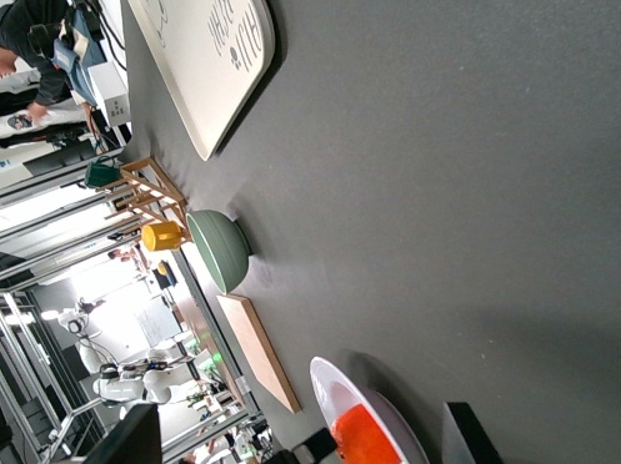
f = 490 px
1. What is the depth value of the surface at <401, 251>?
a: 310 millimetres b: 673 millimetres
a
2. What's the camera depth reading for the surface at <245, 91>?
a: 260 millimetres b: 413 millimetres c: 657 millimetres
b
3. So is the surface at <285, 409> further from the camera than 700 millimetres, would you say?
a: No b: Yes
b
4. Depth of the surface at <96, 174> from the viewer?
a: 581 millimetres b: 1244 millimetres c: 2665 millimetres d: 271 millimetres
b
